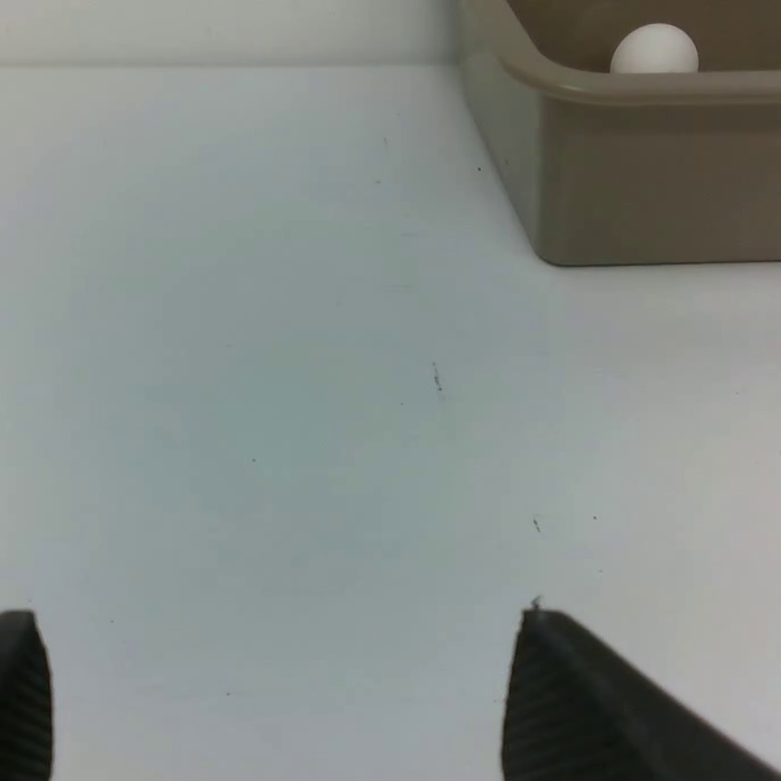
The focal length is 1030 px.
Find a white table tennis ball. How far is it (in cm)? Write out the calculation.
Pixel: (659, 49)
Opposite edges: (616, 48), (695, 48)
Size in the image = 695 − 616 = 79 px
Real size ≈ 3.6 cm
Distance from the camera = focal length × real size ÷ size in the image = 1030 × 3.6 ÷ 79 = 46.9 cm
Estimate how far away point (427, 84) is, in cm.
54.5
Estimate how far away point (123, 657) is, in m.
0.28
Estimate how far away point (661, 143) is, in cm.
36.3
